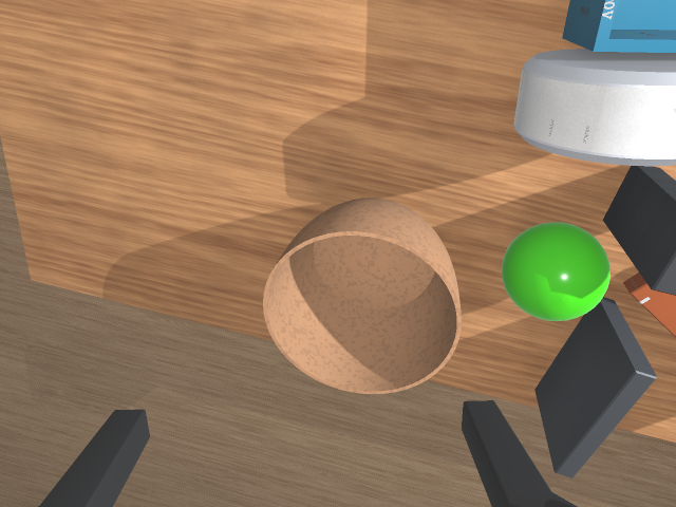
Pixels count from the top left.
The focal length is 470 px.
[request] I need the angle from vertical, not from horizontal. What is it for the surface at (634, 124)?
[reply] 80 deg
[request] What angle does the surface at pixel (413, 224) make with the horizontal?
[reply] 84 deg
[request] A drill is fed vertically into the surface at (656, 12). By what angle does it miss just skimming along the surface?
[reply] 90 deg
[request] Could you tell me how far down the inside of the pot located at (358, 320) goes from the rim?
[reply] 6.9 centimeters
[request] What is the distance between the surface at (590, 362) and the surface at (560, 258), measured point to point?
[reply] 8.5 centimeters
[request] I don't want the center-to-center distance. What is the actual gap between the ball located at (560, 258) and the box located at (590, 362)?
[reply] 2.0 centimeters
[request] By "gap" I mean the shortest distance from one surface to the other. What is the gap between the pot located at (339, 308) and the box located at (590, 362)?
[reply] 9.0 centimeters
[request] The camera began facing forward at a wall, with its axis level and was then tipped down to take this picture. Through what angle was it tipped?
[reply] 59 deg
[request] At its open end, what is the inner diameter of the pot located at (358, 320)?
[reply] 10.4 centimeters
